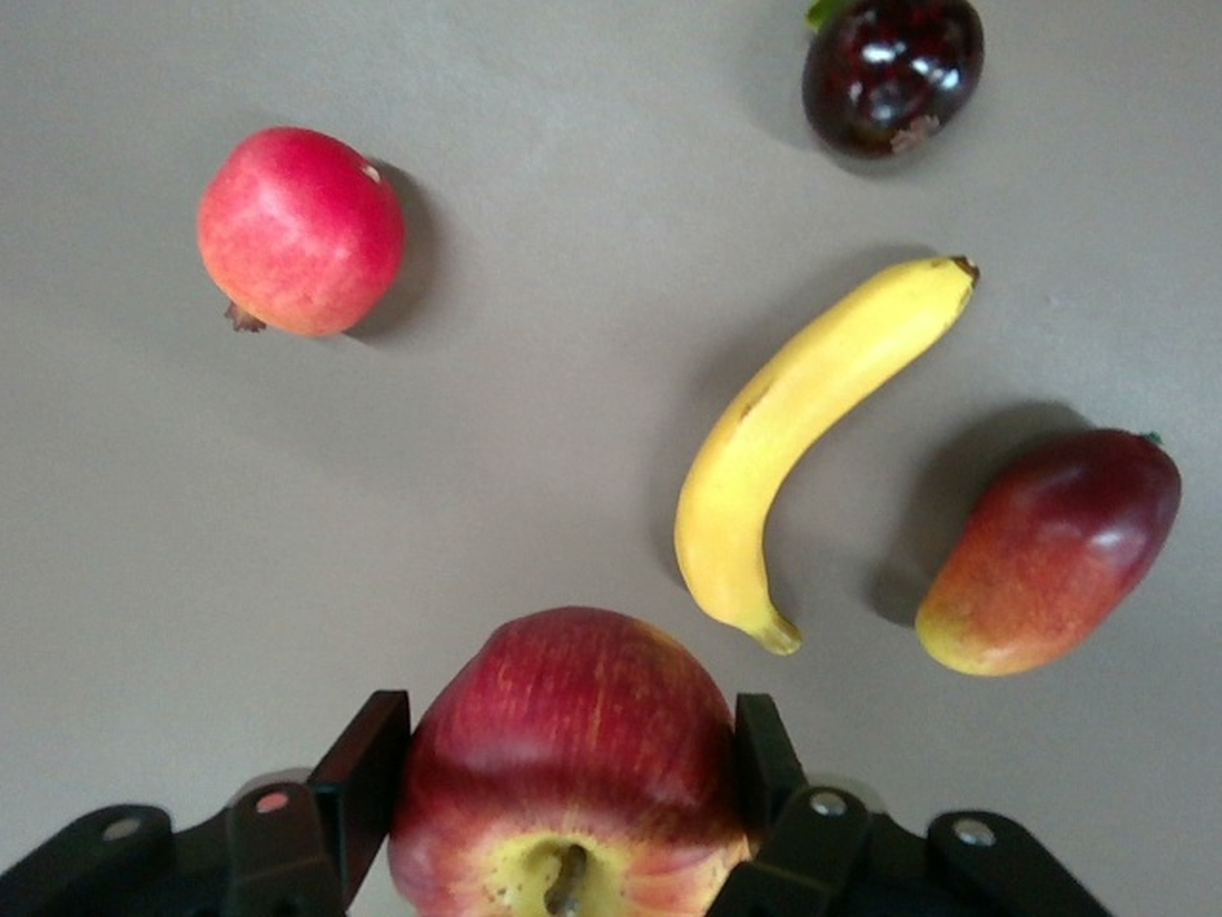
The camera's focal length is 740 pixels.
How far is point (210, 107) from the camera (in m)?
0.33
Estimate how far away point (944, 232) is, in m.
0.31
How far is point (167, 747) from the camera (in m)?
0.43
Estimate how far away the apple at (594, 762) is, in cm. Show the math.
Real span: about 6.0 cm
Edges: (407, 762), (732, 762)
Span in pixels = 732 - 407 = 325 px
Depth = focal length * real span / span in pixels = 740 * 6.0 / 325 = 13.7 cm
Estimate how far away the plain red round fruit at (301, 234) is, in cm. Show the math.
Real span: about 7.6 cm
Edges: (293, 332), (310, 130)
Span in pixels = sqrt((310 - 293)^2 + (332 - 130)^2) = 203 px
Depth = focal length * real span / span in pixels = 740 * 7.6 / 203 = 27.7 cm
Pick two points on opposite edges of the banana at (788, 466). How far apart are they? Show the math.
Real span: about 16.7 cm
Edges: (715, 618), (886, 267)
Span in pixels = sqrt((886 - 715)^2 + (618 - 267)^2) = 390 px
